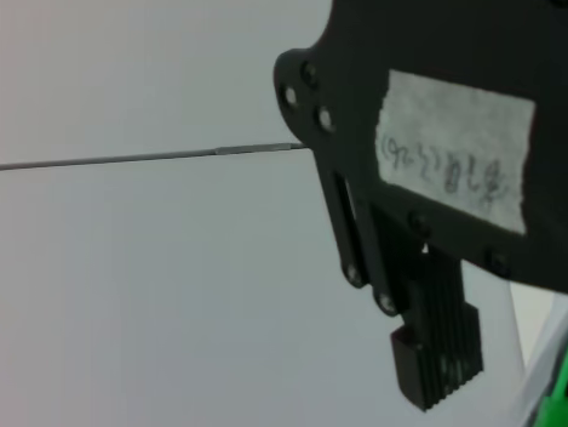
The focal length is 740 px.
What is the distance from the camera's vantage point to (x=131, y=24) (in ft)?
1.457

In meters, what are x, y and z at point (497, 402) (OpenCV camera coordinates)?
(0.116, 0.103, 0.409)

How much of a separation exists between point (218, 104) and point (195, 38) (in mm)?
45

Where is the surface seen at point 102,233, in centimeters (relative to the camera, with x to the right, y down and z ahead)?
(-10.2, 1.1, 41.2)

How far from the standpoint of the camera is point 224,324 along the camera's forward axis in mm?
405

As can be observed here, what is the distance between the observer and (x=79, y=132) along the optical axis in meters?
0.425

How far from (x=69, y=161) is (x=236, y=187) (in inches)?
3.84

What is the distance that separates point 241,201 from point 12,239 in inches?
5.11

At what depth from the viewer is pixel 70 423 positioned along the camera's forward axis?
0.386 m

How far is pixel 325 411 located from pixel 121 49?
241mm

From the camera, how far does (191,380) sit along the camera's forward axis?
1.300 ft

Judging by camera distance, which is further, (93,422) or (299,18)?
(299,18)

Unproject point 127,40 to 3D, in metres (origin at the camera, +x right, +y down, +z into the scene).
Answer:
(-0.094, -0.104, 0.442)

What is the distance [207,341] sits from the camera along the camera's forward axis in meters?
0.402

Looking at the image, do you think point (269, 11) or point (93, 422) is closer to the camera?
point (93, 422)

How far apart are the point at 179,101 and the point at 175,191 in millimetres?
55

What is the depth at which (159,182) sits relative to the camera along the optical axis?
42.1 centimetres

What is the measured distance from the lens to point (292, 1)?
45.5 centimetres

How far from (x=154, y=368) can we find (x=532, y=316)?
0.203 meters

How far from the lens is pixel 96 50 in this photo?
17.27 inches
